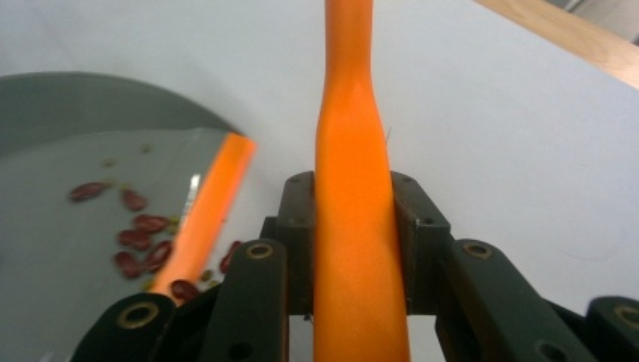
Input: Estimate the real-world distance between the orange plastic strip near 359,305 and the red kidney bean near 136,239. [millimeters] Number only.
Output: 126
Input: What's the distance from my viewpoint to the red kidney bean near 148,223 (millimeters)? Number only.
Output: 168
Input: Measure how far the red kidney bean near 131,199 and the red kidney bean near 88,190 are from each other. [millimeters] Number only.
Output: 25
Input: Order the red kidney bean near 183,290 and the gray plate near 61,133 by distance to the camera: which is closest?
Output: red kidney bean
